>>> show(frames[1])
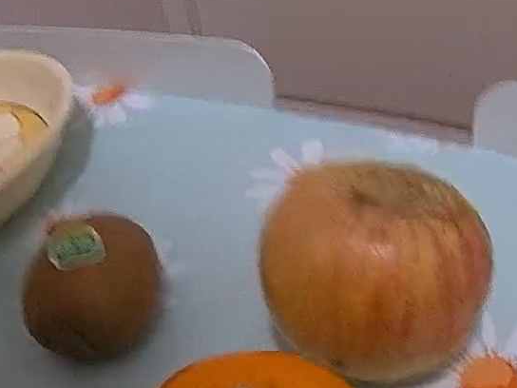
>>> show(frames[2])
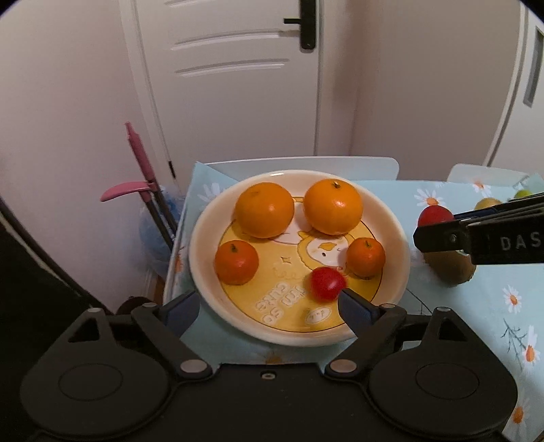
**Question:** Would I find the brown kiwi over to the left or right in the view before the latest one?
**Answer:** left

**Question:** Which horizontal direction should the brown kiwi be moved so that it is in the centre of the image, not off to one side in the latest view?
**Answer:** left

